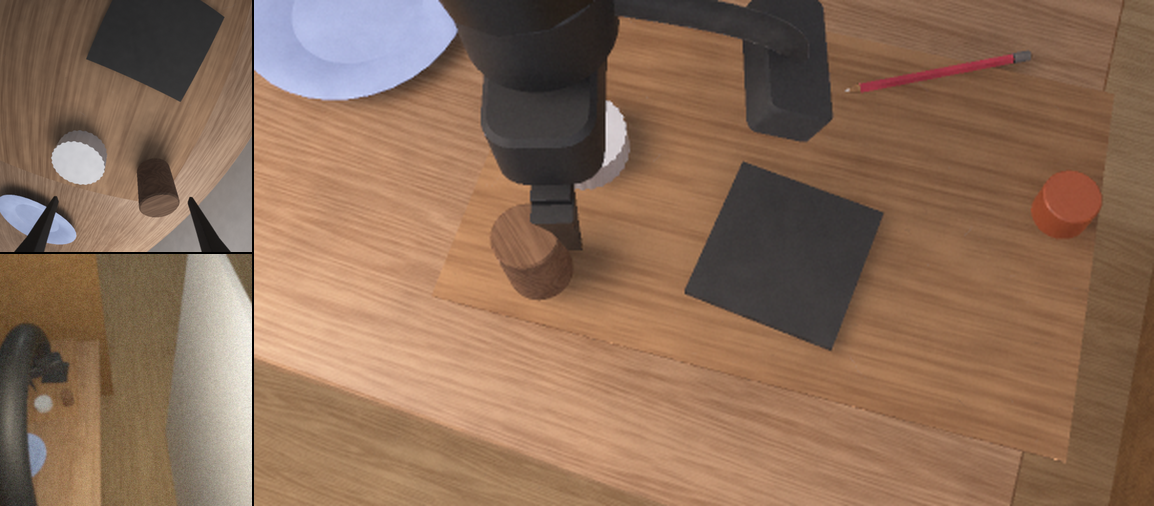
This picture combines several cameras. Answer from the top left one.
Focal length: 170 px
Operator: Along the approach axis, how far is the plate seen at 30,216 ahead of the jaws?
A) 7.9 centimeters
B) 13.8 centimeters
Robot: A
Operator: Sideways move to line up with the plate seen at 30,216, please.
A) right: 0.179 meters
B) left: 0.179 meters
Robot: B
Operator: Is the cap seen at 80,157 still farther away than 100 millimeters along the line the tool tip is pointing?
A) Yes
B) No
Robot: B
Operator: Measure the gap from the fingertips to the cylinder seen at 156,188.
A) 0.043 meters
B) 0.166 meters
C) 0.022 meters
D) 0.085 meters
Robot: A
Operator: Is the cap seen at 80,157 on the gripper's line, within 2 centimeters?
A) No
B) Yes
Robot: A
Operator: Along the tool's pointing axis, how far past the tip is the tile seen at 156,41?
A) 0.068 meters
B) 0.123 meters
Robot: A
